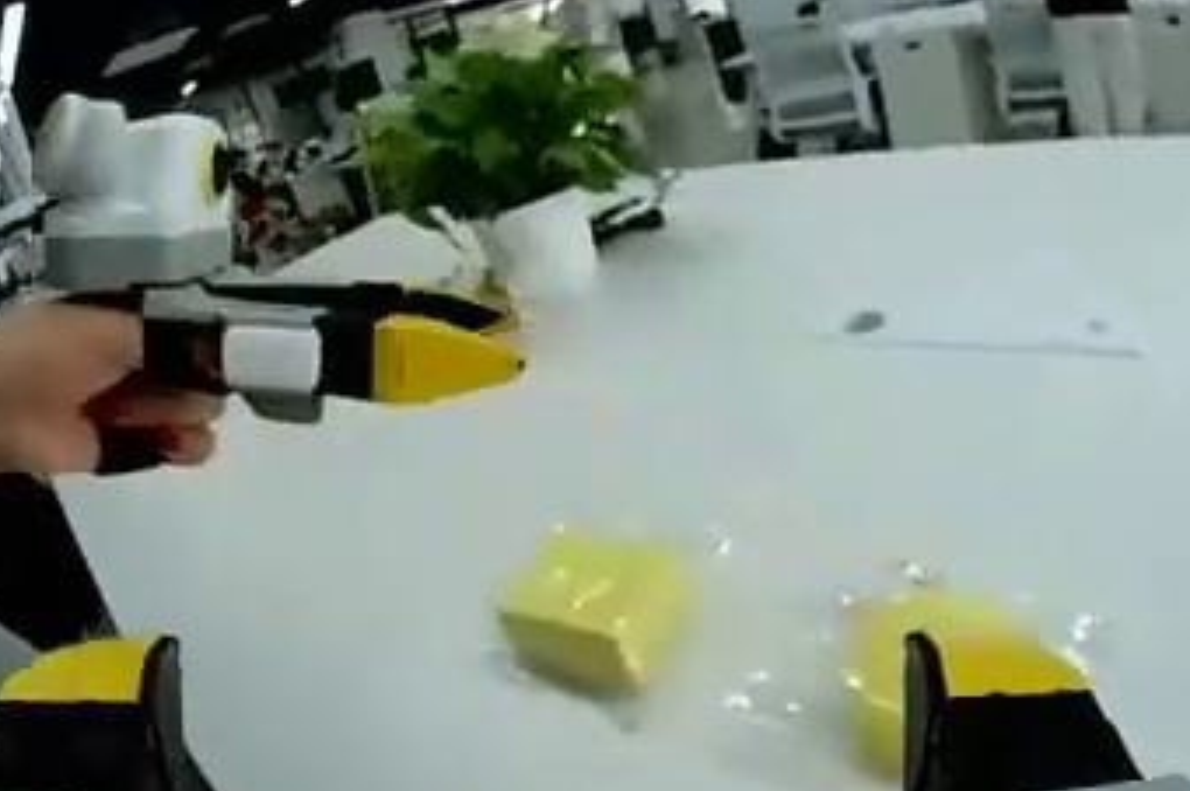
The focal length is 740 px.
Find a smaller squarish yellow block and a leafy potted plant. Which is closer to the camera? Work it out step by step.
Smaller squarish yellow block: pixel (593, 614), depth: about 35.2 cm
Leafy potted plant: pixel (502, 141), depth: about 79.8 cm
Compare the depths: 35.2 < 79.8
Closer to the camera: smaller squarish yellow block
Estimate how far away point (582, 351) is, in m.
0.766
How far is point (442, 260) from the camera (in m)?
1.362
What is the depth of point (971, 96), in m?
2.692
